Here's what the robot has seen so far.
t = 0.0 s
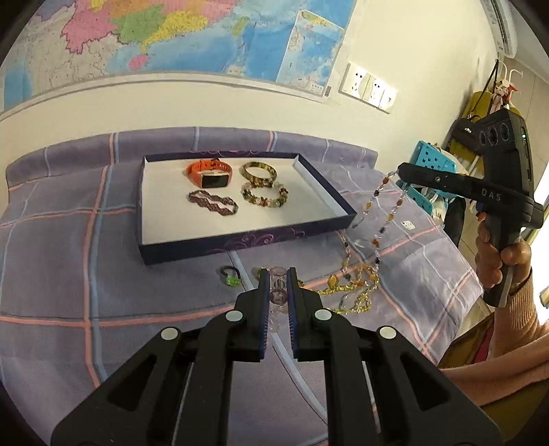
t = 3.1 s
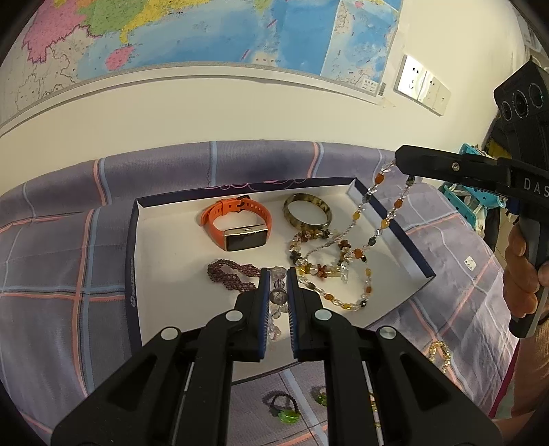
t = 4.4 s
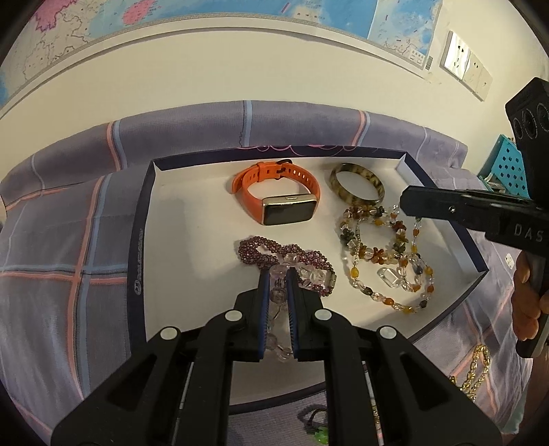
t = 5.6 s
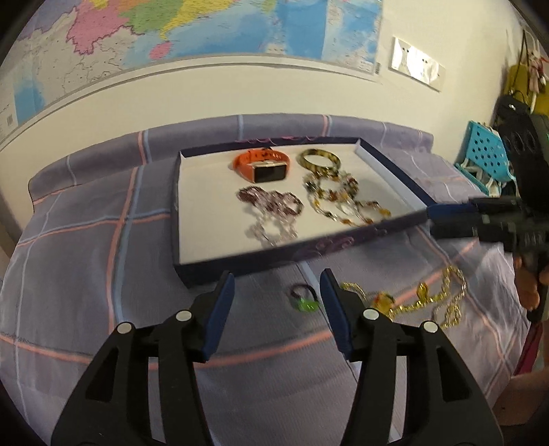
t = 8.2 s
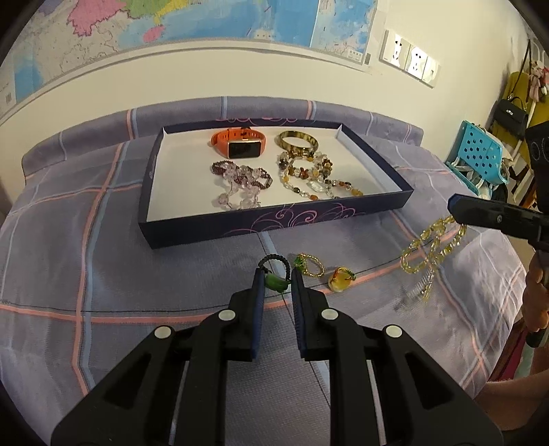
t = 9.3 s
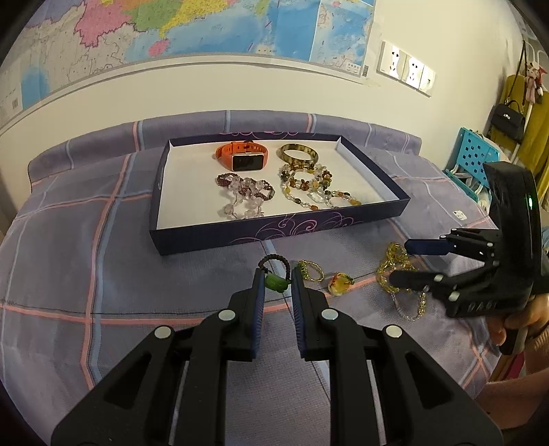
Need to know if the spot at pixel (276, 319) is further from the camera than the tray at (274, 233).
nope

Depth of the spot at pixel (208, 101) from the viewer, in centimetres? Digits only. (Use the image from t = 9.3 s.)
32.3

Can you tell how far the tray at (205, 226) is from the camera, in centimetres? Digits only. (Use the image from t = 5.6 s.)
19.5

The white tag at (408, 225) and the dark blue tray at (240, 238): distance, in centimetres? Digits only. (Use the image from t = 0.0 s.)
37.6

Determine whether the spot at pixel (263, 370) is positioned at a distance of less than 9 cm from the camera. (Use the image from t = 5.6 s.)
nope

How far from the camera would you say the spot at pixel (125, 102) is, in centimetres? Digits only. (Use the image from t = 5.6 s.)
23.7

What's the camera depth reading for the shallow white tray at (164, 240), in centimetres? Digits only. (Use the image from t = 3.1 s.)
19.1

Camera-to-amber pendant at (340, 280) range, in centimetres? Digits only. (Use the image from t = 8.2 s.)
15.3

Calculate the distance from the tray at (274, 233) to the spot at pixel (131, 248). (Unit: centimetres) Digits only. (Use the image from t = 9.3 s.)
13.7

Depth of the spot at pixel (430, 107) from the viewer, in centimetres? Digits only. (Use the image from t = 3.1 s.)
36.3

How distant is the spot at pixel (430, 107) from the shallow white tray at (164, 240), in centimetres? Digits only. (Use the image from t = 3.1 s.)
60.6

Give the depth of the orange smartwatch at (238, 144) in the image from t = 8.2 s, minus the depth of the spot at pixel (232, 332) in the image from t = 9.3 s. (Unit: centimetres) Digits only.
16.8

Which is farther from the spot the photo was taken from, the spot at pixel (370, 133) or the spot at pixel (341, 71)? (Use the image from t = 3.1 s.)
spot at pixel (370, 133)

